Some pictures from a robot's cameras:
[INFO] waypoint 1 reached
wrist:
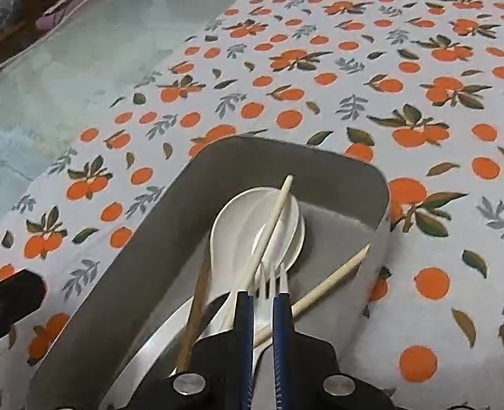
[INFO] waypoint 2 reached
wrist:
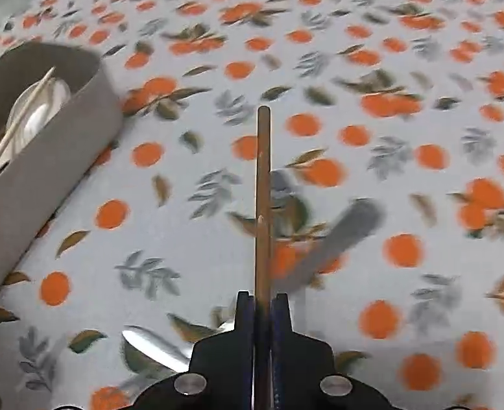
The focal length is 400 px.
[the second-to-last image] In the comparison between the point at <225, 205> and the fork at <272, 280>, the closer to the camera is the fork at <272, 280>.
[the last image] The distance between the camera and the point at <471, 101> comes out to 27.1 centimeters.
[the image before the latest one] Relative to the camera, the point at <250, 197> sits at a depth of 24.8 centimeters.
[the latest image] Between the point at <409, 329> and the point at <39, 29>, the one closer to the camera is the point at <409, 329>.
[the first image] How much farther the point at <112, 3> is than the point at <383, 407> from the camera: 70.5 centimeters.
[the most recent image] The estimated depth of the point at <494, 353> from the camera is 16.8 centimeters.
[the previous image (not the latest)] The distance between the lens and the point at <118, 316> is 21.7 centimeters.
